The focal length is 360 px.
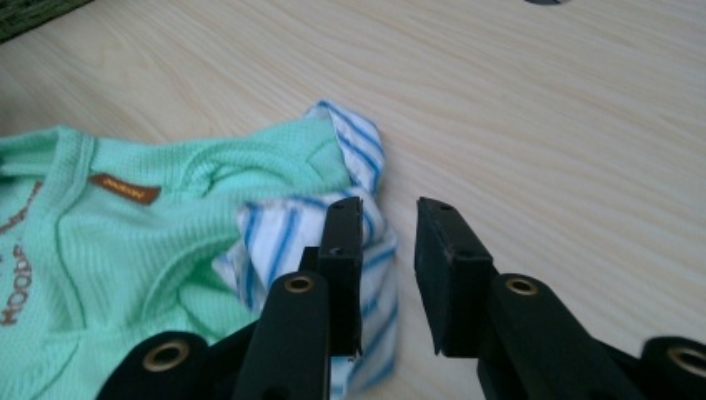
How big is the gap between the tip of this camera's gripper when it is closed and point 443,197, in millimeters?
87

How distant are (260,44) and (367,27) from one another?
0.081 m

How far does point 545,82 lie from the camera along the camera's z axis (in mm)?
229

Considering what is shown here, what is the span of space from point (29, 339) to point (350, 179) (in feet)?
0.538

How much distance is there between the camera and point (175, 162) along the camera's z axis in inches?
7.97

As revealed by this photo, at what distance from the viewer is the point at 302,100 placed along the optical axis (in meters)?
0.233

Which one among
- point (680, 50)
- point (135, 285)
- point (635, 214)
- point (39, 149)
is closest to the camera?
point (135, 285)

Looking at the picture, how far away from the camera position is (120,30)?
291mm

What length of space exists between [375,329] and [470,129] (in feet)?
0.436

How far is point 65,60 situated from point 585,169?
36.6cm

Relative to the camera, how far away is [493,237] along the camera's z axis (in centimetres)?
17.6

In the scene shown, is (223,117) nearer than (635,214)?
No

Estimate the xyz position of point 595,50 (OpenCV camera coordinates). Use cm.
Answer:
(16.3, -10.0, 24.2)

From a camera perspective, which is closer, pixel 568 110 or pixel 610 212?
pixel 610 212

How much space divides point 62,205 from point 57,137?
0.049 meters

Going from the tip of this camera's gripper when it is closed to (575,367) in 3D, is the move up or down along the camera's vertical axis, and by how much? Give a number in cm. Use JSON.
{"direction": "down", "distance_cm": 1.7}

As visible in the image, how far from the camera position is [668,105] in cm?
21.2

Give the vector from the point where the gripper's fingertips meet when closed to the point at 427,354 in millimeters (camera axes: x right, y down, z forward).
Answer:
(22, 58, 38)

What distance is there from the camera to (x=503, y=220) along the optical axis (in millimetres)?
181

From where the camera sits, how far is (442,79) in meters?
0.237

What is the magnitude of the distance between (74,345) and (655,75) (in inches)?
13.74

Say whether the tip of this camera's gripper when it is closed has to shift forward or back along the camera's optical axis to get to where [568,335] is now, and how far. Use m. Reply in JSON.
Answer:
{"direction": "back", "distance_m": 0.057}

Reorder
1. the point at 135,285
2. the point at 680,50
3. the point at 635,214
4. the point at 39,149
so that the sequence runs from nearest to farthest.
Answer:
the point at 135,285
the point at 635,214
the point at 39,149
the point at 680,50

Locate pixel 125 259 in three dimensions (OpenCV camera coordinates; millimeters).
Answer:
(-101, 26, 160)

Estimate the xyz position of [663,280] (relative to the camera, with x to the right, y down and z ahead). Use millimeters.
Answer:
(138, 36, 159)

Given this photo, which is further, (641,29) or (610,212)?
(641,29)

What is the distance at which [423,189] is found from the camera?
7.62 inches
